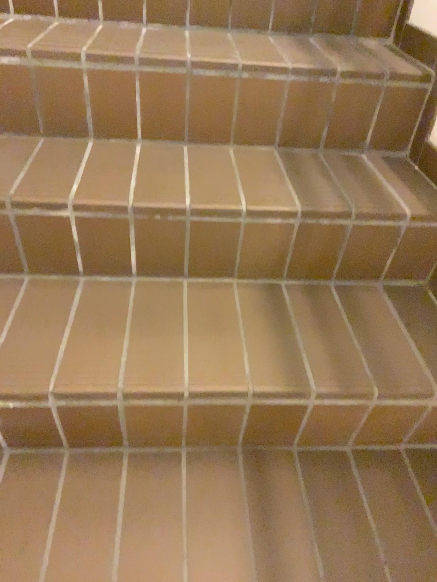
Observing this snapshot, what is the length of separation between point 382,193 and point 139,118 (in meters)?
0.54

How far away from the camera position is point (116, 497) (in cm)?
81

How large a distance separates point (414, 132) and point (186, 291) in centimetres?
63

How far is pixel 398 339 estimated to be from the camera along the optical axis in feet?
2.99

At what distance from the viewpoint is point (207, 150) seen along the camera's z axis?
1092 mm

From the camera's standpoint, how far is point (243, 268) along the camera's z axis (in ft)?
3.29

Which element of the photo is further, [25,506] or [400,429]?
[400,429]

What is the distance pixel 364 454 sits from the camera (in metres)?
0.91

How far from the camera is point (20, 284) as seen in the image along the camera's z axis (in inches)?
37.7

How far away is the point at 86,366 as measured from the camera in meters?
0.80

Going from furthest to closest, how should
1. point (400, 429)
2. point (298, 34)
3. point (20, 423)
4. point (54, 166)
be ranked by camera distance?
point (298, 34) > point (54, 166) > point (400, 429) > point (20, 423)

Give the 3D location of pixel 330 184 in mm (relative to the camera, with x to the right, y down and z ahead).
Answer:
(236, -212, 1016)

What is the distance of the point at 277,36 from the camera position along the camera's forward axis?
1.25 meters

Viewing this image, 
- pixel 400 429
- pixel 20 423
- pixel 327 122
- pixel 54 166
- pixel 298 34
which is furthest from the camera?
pixel 298 34

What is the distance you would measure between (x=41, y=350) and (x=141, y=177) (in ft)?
1.27

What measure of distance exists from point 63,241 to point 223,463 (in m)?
0.51

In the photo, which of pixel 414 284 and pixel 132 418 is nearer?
pixel 132 418

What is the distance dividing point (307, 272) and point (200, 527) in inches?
20.8

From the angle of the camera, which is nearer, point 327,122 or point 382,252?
point 382,252

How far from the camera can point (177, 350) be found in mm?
840

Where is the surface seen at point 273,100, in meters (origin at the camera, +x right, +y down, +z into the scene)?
(0.12, -0.40, 1.04)

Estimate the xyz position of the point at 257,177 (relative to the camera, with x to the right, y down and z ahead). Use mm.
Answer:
(82, -224, 1005)

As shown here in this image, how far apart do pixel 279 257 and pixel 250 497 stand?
45 cm
